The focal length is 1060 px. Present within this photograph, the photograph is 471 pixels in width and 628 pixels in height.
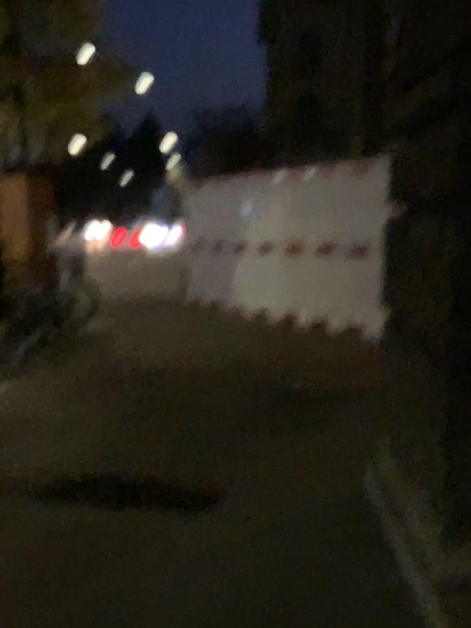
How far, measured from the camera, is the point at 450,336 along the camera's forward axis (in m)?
3.61

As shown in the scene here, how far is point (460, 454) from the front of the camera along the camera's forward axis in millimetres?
3628

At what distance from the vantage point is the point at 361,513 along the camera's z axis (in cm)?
479

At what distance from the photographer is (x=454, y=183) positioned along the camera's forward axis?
3572mm

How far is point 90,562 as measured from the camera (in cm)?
428

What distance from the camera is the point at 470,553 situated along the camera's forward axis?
373cm
